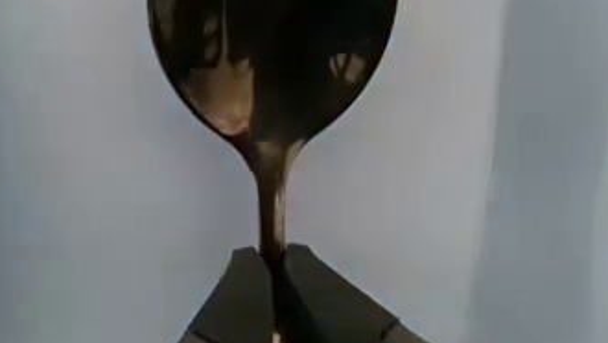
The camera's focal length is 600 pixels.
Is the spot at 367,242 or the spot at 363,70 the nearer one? Pretty sure it's the spot at 363,70.
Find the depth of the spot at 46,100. Approximately 11.3 centimetres.
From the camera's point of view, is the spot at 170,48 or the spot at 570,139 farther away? The spot at 570,139 is further away.
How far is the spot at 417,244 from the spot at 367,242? I'd say 1.1 centimetres.
